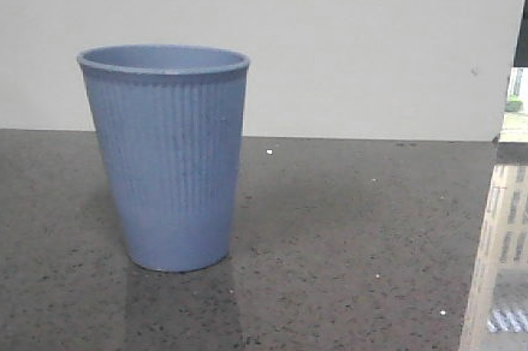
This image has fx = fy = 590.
Tell me the width of the light blue ribbed cup in the real world.
(A) 1.7 cm
(B) 12.8 cm
(C) 3.3 cm
(D) 6.5 cm
(D) 6.5 cm
From this vantage point, how far off is the light blue ribbed cup?
(A) 53.8 cm
(B) 26.1 cm
(C) 18.2 cm
(D) 37.5 cm
(B) 26.1 cm
What's the physical length of the light blue ribbed cup?
(A) 2.1 cm
(B) 6.7 cm
(C) 12.1 cm
(D) 3.7 cm
(C) 12.1 cm
